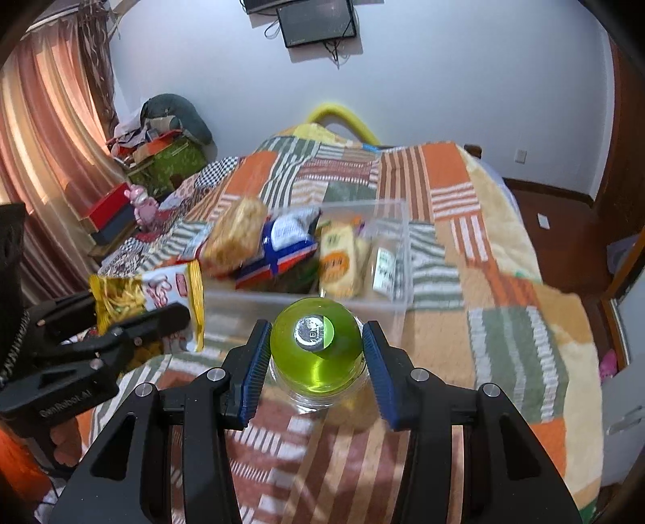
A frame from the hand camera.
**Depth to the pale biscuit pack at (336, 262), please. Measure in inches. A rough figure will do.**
9 in

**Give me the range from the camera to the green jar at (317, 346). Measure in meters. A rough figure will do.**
0.10 m

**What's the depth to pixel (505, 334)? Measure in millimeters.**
172 mm

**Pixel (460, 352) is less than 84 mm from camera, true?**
no

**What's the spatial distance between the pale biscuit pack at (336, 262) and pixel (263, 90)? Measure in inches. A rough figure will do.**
60 in

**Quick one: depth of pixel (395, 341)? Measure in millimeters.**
193 mm

